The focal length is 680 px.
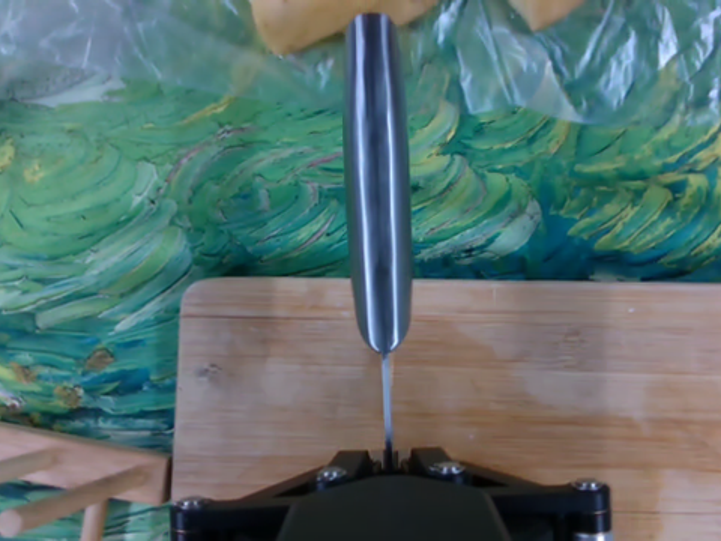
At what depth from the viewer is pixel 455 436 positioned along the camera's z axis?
0.985ft

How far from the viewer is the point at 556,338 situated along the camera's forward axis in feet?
0.985

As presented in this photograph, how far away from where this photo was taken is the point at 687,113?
32.0 centimetres

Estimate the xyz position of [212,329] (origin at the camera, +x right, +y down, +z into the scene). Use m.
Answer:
(-0.057, 0.023, 0.315)

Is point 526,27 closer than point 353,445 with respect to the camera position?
No

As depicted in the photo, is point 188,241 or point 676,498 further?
point 188,241

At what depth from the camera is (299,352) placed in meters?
0.310

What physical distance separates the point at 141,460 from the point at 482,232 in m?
0.163

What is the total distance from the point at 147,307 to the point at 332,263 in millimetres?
79

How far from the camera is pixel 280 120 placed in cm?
33.7

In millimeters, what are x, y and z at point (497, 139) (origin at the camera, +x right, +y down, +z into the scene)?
(58, -55, 324)

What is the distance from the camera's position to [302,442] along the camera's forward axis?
12.05 inches

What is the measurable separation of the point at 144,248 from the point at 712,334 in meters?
0.228

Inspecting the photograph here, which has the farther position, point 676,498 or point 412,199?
point 412,199

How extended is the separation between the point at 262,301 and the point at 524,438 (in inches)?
4.52

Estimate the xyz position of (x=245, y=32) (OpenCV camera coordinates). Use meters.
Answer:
(-0.048, -0.101, 0.341)

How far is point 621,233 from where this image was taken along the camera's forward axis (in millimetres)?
311

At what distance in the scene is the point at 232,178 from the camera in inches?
13.19

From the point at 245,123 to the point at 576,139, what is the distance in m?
0.138

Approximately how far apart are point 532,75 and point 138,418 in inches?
8.44

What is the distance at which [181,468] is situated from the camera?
1.019ft
